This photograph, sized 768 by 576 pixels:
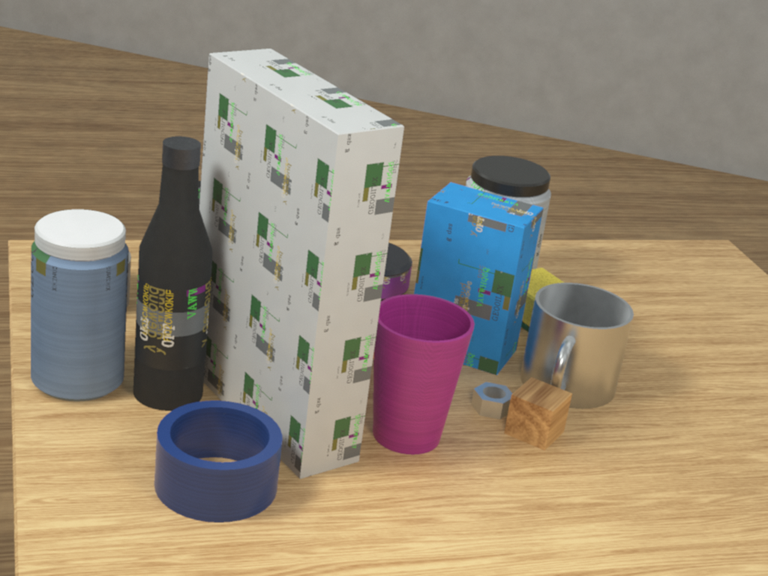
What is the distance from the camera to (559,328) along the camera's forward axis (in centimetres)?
116.5

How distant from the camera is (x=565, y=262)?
4.855 feet

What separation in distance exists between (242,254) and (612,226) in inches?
92.33

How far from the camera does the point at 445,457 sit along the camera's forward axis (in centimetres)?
109.4

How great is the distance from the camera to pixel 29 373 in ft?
3.720

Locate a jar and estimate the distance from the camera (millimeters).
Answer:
(78, 304), 1055 millimeters

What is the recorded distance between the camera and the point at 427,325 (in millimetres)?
1110

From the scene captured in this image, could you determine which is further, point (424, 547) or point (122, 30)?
point (122, 30)

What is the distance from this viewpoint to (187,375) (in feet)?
3.603

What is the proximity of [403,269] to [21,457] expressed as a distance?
18.18 inches

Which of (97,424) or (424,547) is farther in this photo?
(97,424)

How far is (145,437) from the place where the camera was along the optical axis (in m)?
1.067

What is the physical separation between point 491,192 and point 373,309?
358 millimetres

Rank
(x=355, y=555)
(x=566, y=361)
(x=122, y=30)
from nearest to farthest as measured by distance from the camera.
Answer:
1. (x=355, y=555)
2. (x=566, y=361)
3. (x=122, y=30)

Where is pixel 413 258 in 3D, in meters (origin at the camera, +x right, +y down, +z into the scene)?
(0.033, -0.033, 1.441)

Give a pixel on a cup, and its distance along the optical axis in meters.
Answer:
(416, 370), 1.045 meters

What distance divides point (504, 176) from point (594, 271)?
0.669ft

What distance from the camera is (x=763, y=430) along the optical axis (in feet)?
3.934

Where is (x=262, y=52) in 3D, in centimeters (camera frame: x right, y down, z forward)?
(-9.9, -19.2, 106.2)
